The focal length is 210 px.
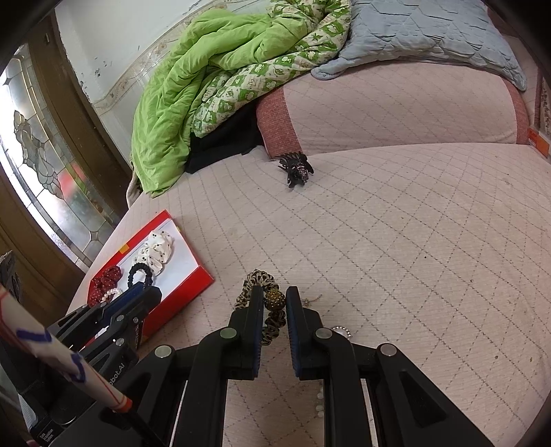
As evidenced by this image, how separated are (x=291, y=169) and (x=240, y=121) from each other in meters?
0.28

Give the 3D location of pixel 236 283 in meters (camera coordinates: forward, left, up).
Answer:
(0.256, 0.045, -0.057)

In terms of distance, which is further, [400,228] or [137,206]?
[137,206]

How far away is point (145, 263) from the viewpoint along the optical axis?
0.961 ft

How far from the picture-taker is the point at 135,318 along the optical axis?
131 millimetres

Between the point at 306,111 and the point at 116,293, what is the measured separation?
0.55m

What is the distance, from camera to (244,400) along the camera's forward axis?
0.498 feet

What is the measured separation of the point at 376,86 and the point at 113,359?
0.56 meters

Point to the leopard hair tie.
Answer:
[275,318]

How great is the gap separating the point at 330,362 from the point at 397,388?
25mm

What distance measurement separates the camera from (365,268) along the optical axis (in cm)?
20.7

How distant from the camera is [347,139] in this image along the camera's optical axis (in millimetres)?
415

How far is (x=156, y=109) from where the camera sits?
50.0 centimetres

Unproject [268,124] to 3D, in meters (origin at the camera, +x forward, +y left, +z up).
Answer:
(0.461, 0.009, 0.275)

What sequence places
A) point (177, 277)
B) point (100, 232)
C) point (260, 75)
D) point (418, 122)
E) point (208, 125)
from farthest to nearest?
point (100, 232), point (208, 125), point (260, 75), point (418, 122), point (177, 277)

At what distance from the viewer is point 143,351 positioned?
0.22m

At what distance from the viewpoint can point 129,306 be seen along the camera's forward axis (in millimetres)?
134
